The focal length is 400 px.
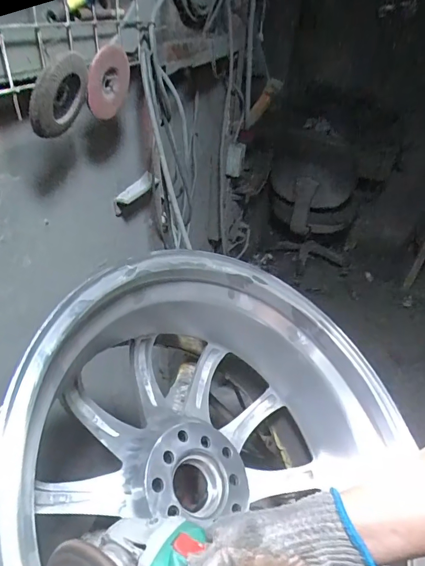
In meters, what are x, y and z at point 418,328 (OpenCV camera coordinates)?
(0.952, 0.209, 1.823)

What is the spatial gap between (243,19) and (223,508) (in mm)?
1214

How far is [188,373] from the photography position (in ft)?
2.16

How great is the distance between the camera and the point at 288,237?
2186 millimetres

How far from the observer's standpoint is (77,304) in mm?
372

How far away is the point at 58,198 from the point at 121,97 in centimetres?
17.7

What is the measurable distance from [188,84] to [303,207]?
2.760ft

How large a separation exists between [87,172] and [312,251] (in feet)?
5.14

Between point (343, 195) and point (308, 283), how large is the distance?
0.46 m

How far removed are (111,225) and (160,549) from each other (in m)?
0.53

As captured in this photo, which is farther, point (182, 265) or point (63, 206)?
point (63, 206)

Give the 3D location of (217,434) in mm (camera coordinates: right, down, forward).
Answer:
(7, 204, 532)

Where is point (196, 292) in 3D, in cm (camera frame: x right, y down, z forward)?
(-2.2, 1.3, 52.4)

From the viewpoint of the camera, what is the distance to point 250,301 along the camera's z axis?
1.843ft

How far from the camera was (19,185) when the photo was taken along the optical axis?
0.51 metres

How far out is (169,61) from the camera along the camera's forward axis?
747 millimetres

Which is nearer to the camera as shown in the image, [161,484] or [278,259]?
[161,484]

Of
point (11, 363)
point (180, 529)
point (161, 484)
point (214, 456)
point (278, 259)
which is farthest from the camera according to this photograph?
point (278, 259)

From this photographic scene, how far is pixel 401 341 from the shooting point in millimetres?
1818

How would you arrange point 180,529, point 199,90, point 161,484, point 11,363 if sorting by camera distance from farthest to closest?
point 199,90 → point 11,363 → point 161,484 → point 180,529

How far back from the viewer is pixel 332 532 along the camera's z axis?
0.33 metres

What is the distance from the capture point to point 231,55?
0.98m

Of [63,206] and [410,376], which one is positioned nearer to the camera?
[63,206]
